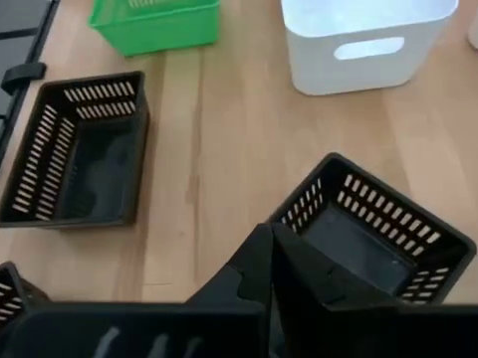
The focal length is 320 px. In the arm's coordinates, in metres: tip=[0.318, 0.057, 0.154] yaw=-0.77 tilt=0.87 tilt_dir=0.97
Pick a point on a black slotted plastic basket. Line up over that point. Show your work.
Black slotted plastic basket: at (377, 234)
Where the gripper would land: (293, 301)
Gap right in the image ≈ 0.069 m
Gap up in the image ≈ 0.048 m
Image right, in the arm's axes = (cos(yaw), sin(yaw)) = (cos(-0.77), sin(-0.77)) = (0.718, -0.696)
Image up, in the arm's axes = (-sin(yaw), cos(yaw)) = (0.696, 0.718)
Move = gap right × image right + gap up × image up = 0.069 × (0.718, -0.696) + 0.048 × (0.696, 0.718) = (0.083, -0.014) m
Goal = tip + move = (0.318, 0.057) + (0.083, -0.014) = (0.401, 0.043) m
Distance to move = √(0.083² + (-0.014)²) = 0.084 m
Already lined up (within 0.02 m)? 0.084 ≥ 0.02, so no
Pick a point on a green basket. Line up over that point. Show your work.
Green basket: at (144, 26)
Where the gripper would land: (293, 301)
Gap right in the image ≈ -0.136 m
Gap up in the image ≈ 0.281 m
Image right, in the arm's axes = (cos(yaw), sin(yaw)) = (cos(-0.77), sin(-0.77)) = (0.718, -0.696)
Image up, in the arm's axes = (-sin(yaw), cos(yaw)) = (0.696, 0.718)
Move = gap right × image right + gap up × image up = -0.136 × (0.718, -0.696) + 0.281 × (0.696, 0.718) = (0.098, 0.296) m
Goal = tip + move = (0.318, 0.057) + (0.098, 0.296) = (0.416, 0.353) m
Distance to move = √(0.098² + 0.296²) = 0.312 m
Already lined up (within 0.02 m)? 0.312 ≥ 0.02, so no
